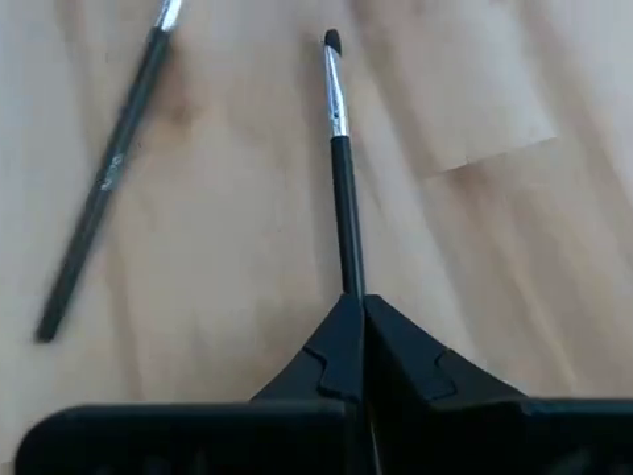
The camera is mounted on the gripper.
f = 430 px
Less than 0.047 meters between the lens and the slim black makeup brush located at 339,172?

Nope.

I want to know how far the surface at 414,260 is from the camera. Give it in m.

The depth of the surface at 414,260 is 0.111 meters.

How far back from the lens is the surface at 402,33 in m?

Relative to the camera, the surface at 402,33 sits at a depth of 0.129 meters.

